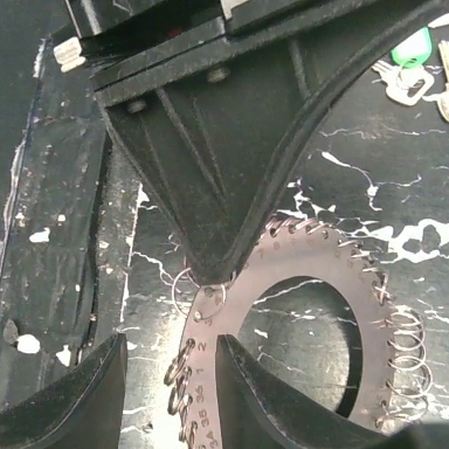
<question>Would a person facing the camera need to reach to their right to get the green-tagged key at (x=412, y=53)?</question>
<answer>no</answer>
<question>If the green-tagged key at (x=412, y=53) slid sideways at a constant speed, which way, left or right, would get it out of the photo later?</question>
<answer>left</answer>
